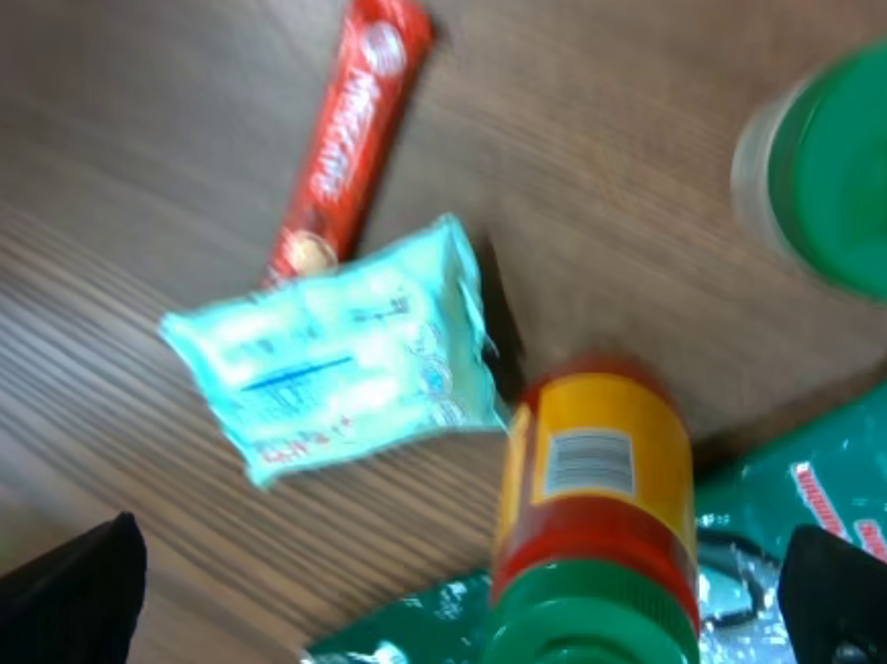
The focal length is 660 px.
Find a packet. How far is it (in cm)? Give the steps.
Pixel: (335, 359)
Edge pixels: (214, 414), (481, 319)
Span in the image = √((481 - 214)² + (414 - 319)²) = 283 px
True span ≈ 11.2 cm
Depth = focal length × true span / span in the image = 660 × 11.2 / 283 = 26.1 cm
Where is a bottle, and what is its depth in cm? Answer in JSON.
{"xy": [594, 567], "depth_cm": 12.7}
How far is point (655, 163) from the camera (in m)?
0.24
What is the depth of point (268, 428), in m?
0.25
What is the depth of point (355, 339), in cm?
24.6
